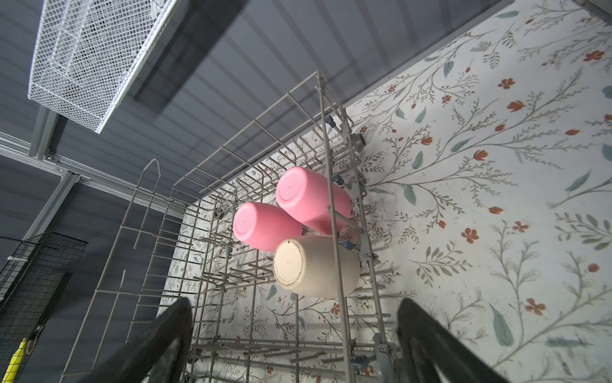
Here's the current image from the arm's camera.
From the end effector fingertips to the beige cup it is 137 mm.
